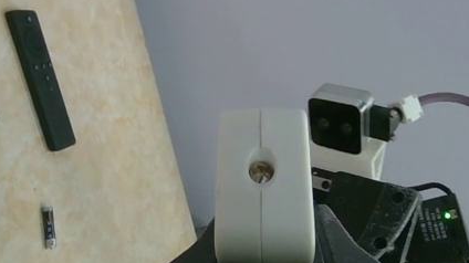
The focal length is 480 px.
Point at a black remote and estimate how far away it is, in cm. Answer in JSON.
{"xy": [22, 19], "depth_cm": 49.2}
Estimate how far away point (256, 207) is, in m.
0.096
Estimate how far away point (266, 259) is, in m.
0.095
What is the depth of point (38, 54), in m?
0.505
